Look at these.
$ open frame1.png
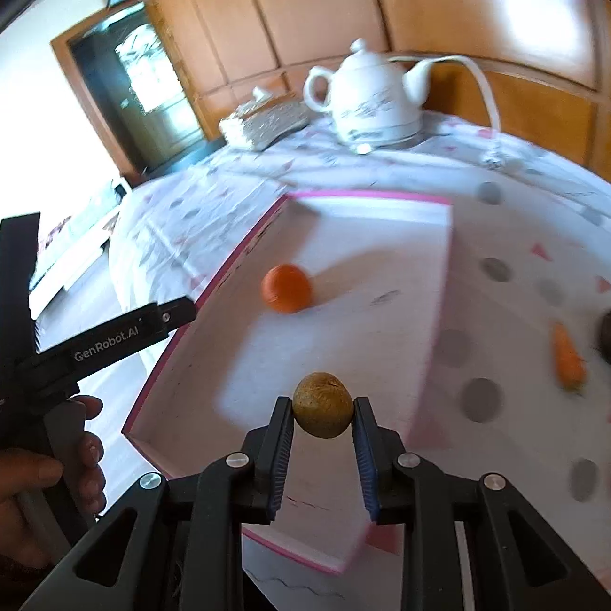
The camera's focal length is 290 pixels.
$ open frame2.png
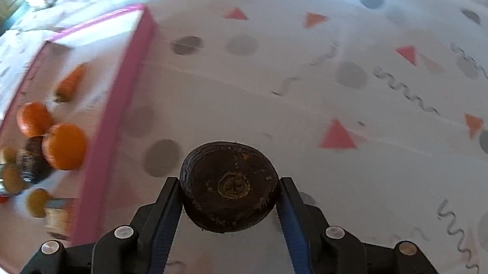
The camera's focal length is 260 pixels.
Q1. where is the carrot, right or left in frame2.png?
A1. left

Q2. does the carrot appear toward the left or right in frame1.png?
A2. right

